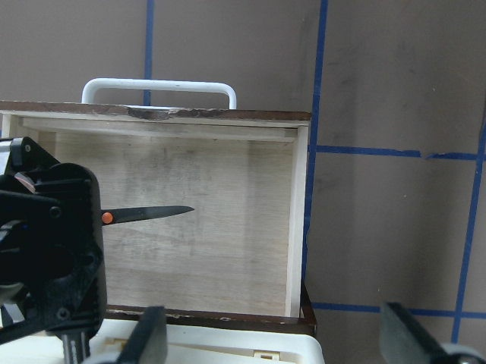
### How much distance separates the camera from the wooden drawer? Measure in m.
around 0.406 m

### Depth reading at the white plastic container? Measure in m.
around 0.304 m

